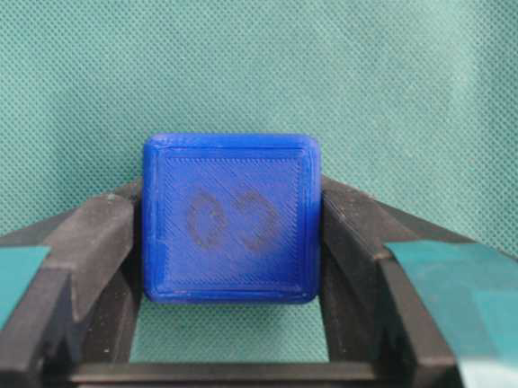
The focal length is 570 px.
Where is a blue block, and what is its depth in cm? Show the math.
Location: (230, 217)
Edge pixels: (142, 217), (319, 218)
Size in pixels = √((319 - 142)² + (218 - 217)²) = 177 px
Physical size ≈ 4.0 cm
Depth = focal length × physical size / size in pixels = 570 × 4.0 / 177 = 12.9 cm
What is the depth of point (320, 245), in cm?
13.0
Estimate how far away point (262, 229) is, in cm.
12.7
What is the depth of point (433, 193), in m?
0.16
